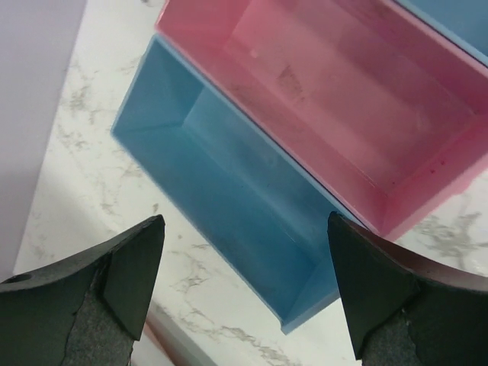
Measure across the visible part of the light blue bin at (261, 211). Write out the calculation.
Physical span ≈ 17.7 cm
Edges: (139, 67), (337, 296)
Apparent span = √((337 − 139)² + (296 − 67)²) = 303 px
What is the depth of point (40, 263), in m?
0.41
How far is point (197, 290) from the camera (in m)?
0.29
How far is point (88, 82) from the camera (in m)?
0.30
